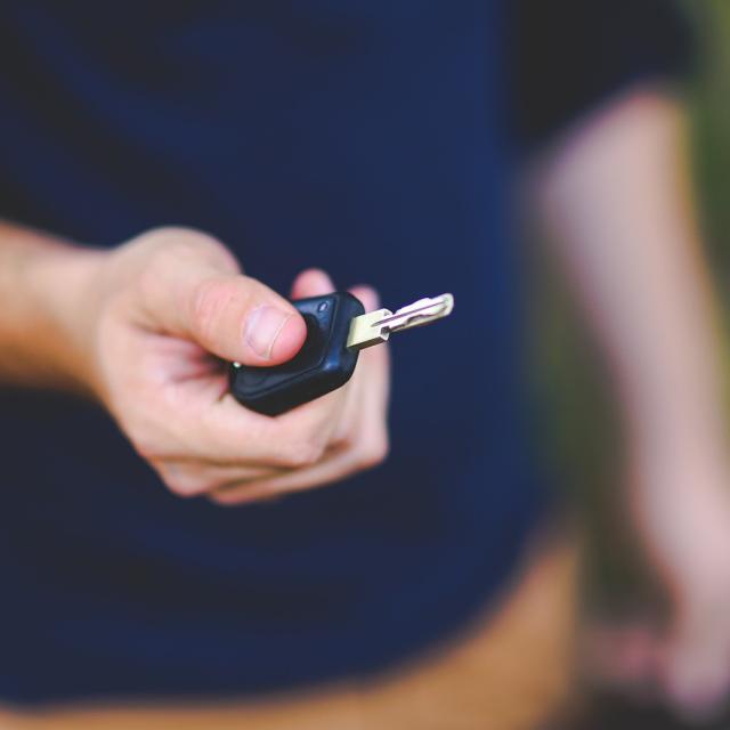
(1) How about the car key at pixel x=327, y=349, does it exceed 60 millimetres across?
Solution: no
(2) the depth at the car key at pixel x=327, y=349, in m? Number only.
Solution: 0.389
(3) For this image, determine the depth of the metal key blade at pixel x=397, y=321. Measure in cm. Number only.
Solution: 37.7
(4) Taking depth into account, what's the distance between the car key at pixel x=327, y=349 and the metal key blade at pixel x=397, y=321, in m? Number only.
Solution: 0.025
